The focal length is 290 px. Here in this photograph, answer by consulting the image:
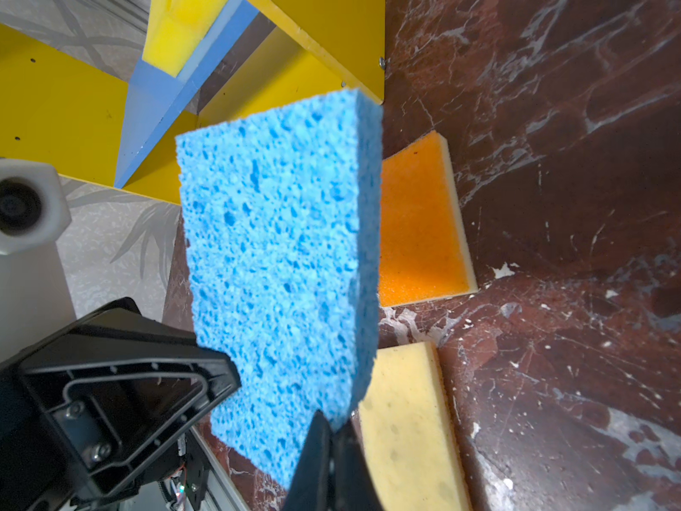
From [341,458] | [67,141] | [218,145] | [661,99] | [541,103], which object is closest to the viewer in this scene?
[341,458]

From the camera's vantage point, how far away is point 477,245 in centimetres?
20.9

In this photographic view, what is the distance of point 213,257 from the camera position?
10.4 cm

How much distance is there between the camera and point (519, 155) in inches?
7.82

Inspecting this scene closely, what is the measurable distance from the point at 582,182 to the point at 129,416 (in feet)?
0.87

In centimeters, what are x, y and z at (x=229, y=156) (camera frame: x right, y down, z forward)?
(-3.6, -3.0, 9.2)

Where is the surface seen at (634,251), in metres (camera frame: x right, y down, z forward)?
(0.152, -0.002, 0.157)

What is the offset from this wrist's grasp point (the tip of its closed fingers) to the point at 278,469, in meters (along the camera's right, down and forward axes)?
(-0.017, 0.021, 0.009)

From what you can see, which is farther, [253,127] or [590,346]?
[590,346]

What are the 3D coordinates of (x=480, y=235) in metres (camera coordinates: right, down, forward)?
(0.098, -0.013, 0.208)

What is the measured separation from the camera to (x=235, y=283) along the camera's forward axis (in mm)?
98

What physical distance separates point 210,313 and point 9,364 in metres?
0.08

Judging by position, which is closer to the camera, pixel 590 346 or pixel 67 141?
pixel 590 346

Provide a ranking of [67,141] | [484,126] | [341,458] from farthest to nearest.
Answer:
[67,141] > [484,126] > [341,458]

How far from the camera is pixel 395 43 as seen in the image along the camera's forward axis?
284 mm

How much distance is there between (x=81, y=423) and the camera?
11.4 centimetres

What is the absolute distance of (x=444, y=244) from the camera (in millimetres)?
204

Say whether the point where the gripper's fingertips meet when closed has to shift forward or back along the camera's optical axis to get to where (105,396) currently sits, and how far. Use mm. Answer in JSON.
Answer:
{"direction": "forward", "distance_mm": 25}

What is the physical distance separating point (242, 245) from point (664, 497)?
8.48 inches

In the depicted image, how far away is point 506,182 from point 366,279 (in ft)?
0.56

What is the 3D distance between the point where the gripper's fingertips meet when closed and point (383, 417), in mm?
143

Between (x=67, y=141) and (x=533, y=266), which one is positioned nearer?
(x=533, y=266)

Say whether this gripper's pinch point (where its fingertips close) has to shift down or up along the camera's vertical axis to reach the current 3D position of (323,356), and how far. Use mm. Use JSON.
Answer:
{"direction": "up", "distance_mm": 24}

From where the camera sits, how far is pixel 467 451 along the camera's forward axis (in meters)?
0.20

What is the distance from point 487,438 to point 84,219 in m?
0.80

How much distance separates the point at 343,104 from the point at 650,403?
195mm

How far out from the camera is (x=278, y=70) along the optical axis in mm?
408
